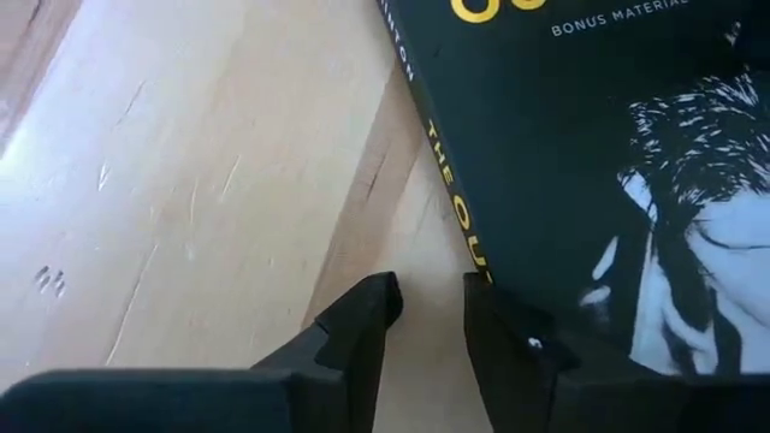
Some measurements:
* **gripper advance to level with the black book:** 0.005 m
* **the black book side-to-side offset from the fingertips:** right 0.041 m
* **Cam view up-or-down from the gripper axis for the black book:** up
